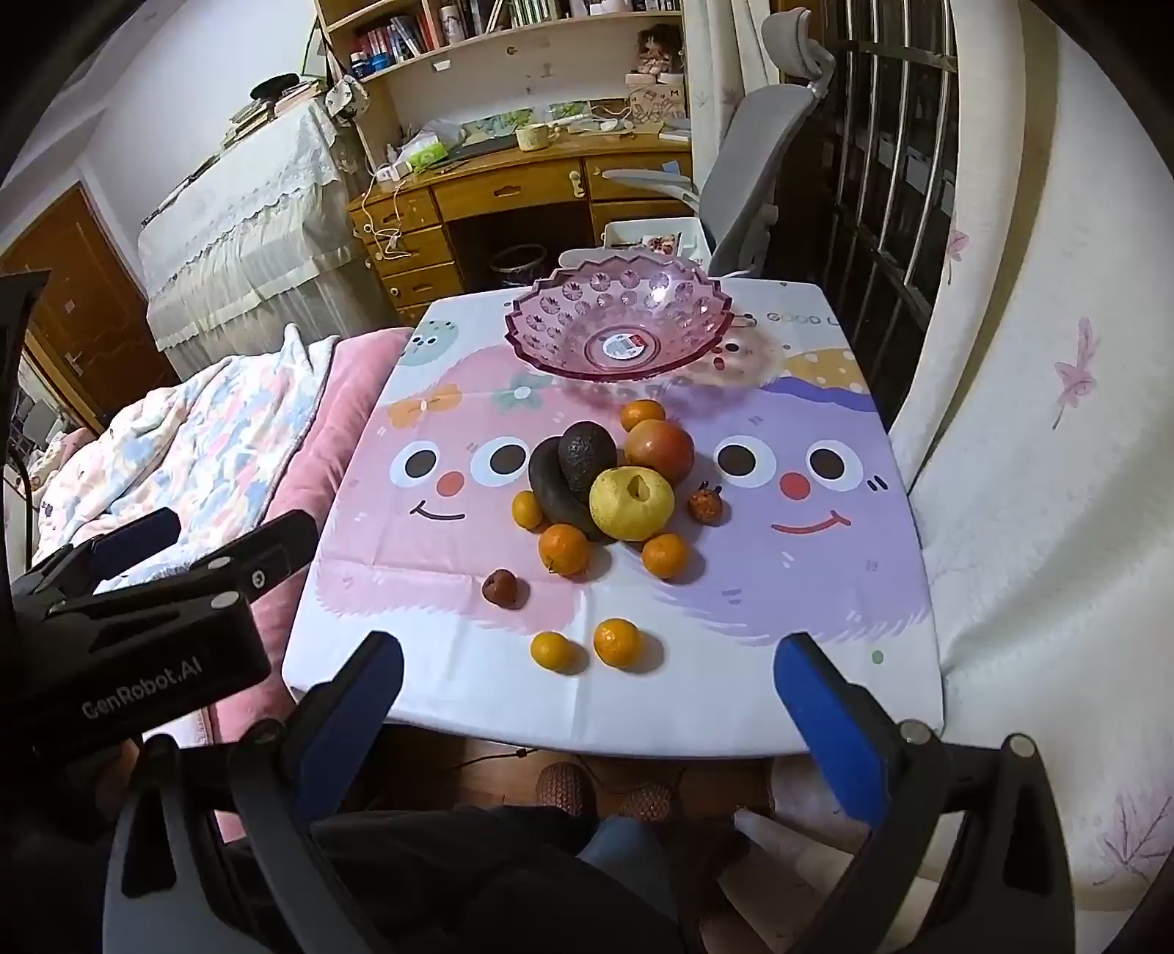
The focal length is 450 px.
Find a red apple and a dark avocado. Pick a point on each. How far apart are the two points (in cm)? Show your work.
Red apple: pixel (658, 445), depth ≈ 40.0 cm
Dark avocado: pixel (585, 445), depth ≈ 42.2 cm
Gap across the image ≈ 6.6 cm
Depth gap = 42.2 - 40.0 = 2.2 cm
Total distance = √(gap across the image² + depth gap²) = √(6.6² + 2.2²) = 7.0 cm
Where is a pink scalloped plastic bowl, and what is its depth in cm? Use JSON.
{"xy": [617, 319], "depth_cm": 59.4}
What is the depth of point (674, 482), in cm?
41.4
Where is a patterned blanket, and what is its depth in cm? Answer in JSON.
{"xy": [205, 448], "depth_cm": 84.6}
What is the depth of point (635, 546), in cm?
41.7
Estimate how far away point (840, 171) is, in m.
0.62
